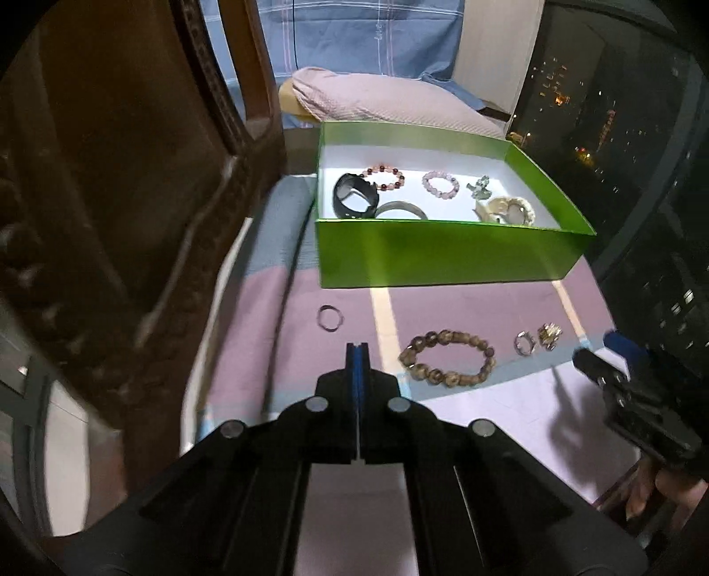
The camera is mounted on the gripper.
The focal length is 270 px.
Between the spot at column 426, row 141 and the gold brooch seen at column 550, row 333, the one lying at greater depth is the spot at column 426, row 141.
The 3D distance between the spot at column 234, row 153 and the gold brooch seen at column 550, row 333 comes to twelve inches.
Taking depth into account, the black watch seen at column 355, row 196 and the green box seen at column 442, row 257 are five inches apart.
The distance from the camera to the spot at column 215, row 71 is five inches.
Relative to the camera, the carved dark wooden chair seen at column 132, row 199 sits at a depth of three inches.
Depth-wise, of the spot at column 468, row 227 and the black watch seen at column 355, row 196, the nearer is the spot at column 468, row 227.
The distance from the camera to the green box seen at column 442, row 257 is eight inches.
